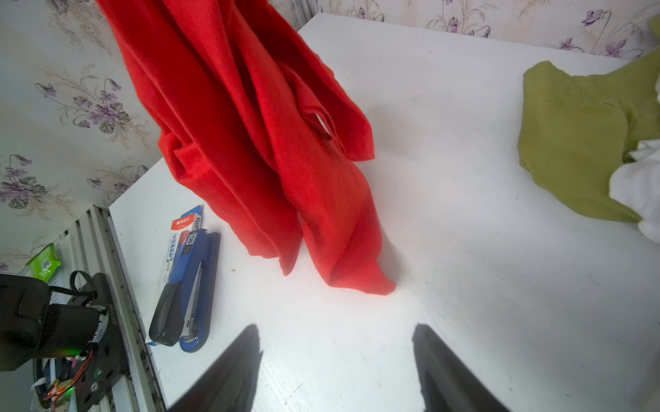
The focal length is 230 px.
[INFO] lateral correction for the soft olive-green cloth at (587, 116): right
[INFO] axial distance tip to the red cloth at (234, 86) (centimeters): 7.7
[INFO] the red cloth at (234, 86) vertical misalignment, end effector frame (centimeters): up by 8.4
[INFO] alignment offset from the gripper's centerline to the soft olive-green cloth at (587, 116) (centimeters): right by 27.9, then up by 5.5
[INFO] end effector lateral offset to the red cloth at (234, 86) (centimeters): left by 5.2
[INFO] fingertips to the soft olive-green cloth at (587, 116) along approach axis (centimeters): 20.0
